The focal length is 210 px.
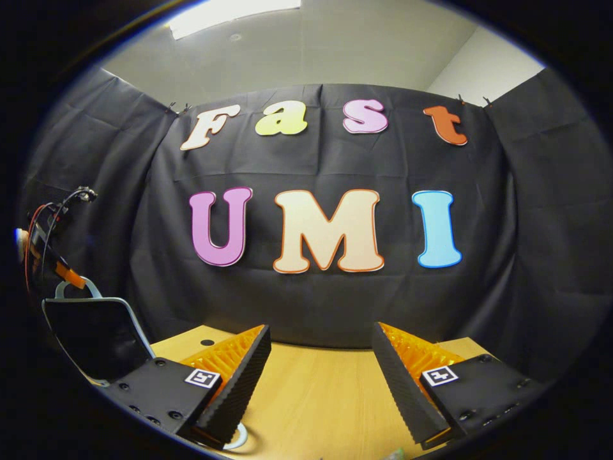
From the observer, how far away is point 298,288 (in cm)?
63.0

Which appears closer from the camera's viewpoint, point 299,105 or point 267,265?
point 267,265

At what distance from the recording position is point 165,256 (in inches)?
27.73

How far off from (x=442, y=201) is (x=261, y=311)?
776 millimetres

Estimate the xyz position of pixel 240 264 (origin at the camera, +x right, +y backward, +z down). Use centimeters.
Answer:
(-22.5, -65.8, 13.1)

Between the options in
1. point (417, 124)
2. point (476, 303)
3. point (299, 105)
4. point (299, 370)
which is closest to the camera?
point (299, 370)

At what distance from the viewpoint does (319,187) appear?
0.68 m

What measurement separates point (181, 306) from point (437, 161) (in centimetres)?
123.9

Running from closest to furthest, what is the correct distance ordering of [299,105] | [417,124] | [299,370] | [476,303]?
[299,370] < [476,303] < [417,124] < [299,105]

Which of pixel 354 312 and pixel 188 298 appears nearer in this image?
pixel 354 312

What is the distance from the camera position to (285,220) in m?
0.66

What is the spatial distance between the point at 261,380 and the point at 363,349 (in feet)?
1.25

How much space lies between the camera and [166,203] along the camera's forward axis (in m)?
0.74

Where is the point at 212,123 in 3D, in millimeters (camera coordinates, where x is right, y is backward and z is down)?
(-487, -821, -605)

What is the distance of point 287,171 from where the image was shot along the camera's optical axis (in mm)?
702

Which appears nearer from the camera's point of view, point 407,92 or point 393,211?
point 393,211

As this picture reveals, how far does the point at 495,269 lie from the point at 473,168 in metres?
0.49

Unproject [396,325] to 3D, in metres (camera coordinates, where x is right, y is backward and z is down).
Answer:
(0.298, -0.570, 0.365)

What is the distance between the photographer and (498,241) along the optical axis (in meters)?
0.55

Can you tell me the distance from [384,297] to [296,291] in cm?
28.6

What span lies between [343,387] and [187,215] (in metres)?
0.85

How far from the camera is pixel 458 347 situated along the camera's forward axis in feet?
1.56

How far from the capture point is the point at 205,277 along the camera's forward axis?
669mm
